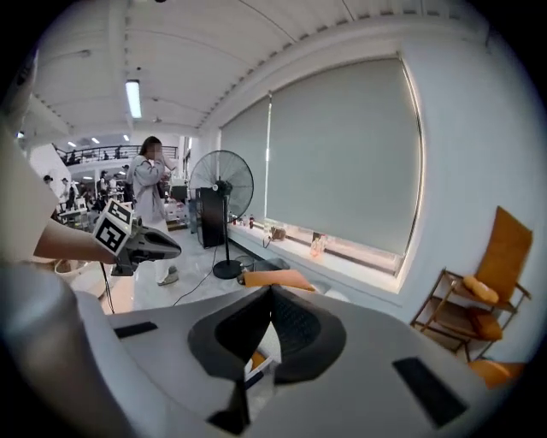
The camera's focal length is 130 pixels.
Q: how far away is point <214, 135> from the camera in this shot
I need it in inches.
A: Depth: 102.8in.
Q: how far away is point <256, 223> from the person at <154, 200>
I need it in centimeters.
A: Straight line: 144.6cm.
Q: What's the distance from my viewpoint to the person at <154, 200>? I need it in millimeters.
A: Depth: 1004mm.
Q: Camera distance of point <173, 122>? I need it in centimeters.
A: That's 238.6cm.
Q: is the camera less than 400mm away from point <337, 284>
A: no
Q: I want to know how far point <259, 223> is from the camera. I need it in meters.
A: About 2.047m.
